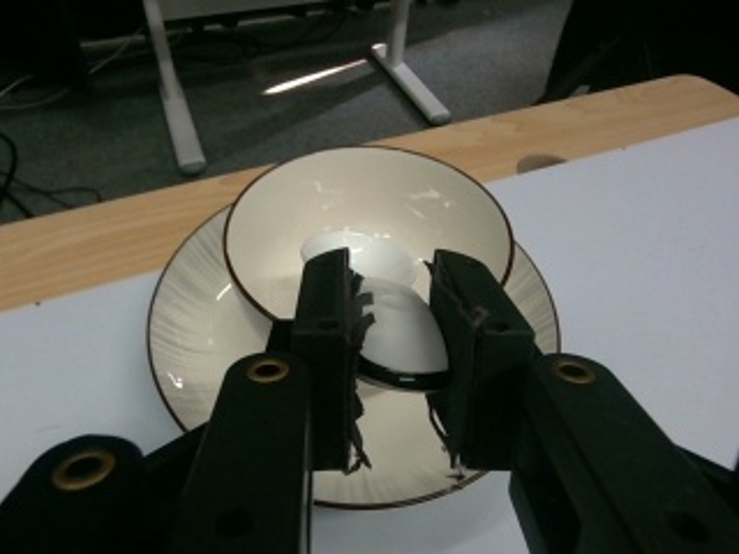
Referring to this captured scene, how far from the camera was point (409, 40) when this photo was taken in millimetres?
1863

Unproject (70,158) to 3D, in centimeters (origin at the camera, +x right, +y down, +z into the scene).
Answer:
(-83.4, -33.2, 135.1)

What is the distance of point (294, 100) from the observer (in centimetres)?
158.4

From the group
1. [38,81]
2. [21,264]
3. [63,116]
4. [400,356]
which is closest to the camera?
[400,356]

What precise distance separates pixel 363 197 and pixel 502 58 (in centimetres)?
179.4

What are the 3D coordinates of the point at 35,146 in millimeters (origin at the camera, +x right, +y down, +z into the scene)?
(-952, -373, 1376)

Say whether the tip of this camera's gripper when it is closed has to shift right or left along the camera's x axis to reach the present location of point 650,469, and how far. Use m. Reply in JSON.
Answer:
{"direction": "right", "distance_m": 0.027}

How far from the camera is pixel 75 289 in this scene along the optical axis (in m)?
0.28

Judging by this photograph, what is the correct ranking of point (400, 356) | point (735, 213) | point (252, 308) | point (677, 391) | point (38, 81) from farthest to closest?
point (38, 81)
point (735, 213)
point (677, 391)
point (252, 308)
point (400, 356)

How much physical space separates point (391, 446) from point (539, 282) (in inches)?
4.04

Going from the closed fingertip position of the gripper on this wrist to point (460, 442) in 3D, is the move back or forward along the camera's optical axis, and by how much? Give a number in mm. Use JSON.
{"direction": "back", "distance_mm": 30}

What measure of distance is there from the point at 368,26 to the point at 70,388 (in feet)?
6.65

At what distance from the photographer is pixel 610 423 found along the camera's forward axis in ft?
0.21

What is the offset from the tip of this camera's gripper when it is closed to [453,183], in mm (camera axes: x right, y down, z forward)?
(34, -49, 113)

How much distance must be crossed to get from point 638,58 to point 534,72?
0.59 metres

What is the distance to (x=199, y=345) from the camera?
224mm

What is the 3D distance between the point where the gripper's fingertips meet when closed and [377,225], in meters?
0.14

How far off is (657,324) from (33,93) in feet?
6.17

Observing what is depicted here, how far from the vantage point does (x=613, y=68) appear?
1253 millimetres

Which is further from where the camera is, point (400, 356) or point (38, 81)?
point (38, 81)

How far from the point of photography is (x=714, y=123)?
0.41 meters

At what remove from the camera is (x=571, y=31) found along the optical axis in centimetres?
129.7

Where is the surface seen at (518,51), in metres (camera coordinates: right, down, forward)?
(0.541, -0.820, 1.847)

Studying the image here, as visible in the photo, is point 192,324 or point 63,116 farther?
point 63,116

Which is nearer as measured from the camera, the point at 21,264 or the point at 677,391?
the point at 677,391

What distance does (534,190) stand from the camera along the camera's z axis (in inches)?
13.21

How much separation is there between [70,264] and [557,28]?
2.15 m
